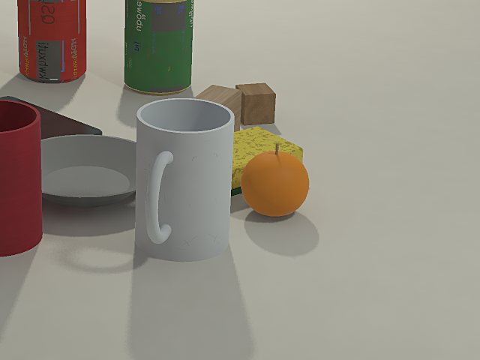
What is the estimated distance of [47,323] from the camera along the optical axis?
961 mm

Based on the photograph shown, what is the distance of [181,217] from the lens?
3.425 feet

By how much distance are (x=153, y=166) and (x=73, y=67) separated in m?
0.458

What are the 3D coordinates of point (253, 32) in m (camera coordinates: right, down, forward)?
(0.017, -0.185, 1.639)

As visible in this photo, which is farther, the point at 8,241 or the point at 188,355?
the point at 8,241

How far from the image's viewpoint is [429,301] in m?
1.019

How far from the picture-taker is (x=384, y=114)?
1.393m

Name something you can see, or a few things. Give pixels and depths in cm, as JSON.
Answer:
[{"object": "cube", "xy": [257, 103], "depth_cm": 133.9}, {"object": "mug", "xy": [183, 178], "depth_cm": 103.0}]

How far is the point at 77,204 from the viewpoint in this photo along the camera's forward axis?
3.734 feet

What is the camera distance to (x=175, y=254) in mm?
1058

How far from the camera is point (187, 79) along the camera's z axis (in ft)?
4.673

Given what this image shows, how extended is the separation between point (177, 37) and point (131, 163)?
0.226 metres

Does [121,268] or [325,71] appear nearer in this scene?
[121,268]

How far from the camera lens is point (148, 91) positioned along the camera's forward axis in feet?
4.621

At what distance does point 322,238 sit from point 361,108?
0.326m

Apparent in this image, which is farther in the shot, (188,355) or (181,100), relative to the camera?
(181,100)

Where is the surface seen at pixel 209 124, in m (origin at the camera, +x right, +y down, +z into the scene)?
(-0.025, -0.047, 1.087)

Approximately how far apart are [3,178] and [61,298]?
10.9 cm
